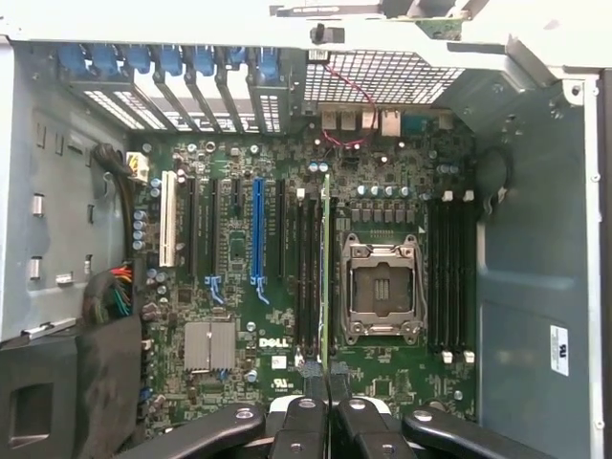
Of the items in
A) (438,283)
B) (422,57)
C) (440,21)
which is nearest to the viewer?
(422,57)

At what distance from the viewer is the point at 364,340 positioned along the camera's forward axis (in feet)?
1.152

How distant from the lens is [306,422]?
3.89 inches

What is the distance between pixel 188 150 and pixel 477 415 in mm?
367

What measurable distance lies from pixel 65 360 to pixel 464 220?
1.105 feet

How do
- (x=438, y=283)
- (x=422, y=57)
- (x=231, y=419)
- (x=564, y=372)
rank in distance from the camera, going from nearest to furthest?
(x=231, y=419) → (x=422, y=57) → (x=564, y=372) → (x=438, y=283)

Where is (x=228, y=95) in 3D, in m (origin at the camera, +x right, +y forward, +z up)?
(-0.054, 0.265, 0.098)

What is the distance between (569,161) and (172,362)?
1.146 ft

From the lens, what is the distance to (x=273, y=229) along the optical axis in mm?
351

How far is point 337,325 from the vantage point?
1.146 ft

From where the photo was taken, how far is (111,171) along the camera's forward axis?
0.294m

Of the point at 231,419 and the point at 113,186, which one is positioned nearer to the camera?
the point at 231,419

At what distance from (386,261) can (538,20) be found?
20.8 centimetres

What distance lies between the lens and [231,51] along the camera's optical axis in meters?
0.236

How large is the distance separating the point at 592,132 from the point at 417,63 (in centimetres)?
11.3

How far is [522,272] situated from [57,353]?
1.070 ft

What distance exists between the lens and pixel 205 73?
9.49 inches

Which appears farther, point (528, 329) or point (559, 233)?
point (528, 329)

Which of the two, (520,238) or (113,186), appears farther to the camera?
(113,186)

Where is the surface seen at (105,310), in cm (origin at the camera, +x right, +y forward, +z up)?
(-14.9, 28.0, -5.7)

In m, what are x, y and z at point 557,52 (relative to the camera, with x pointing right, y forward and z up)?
(0.147, 0.216, 0.105)

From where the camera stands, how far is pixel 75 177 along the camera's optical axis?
0.267 metres

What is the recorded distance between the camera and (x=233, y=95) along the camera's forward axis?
26.6 cm
